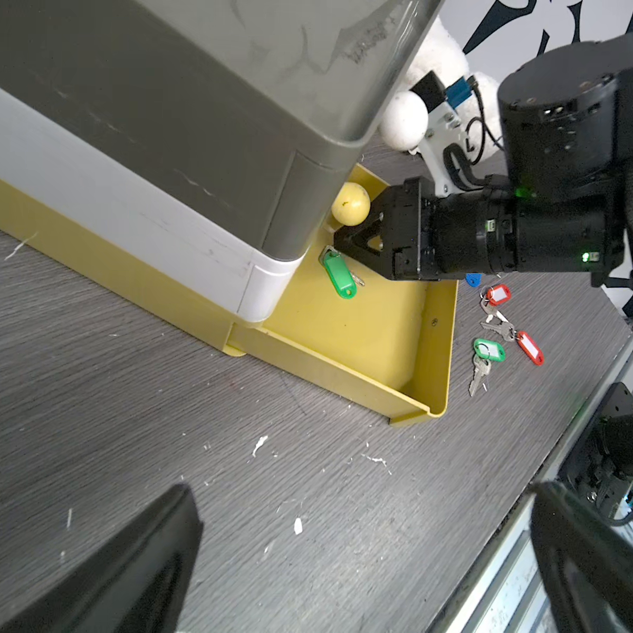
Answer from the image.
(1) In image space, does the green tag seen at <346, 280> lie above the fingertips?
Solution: yes
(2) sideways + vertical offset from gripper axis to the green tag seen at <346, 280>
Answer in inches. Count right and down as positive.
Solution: -0.4, 1.9
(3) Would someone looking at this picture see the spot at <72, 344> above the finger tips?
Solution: yes
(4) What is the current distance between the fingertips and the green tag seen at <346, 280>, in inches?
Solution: 10.4
